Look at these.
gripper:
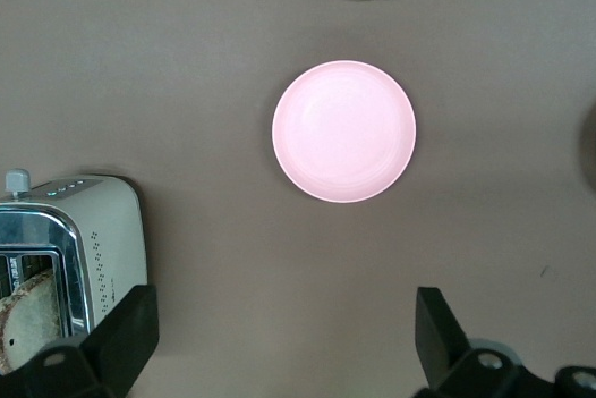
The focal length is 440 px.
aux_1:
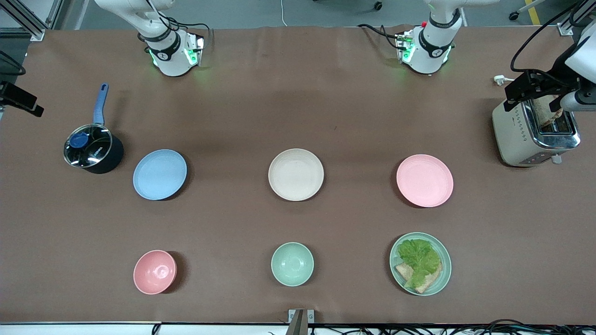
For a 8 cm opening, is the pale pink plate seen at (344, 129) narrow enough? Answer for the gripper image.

No.

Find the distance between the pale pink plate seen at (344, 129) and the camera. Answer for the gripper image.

63.0 cm.

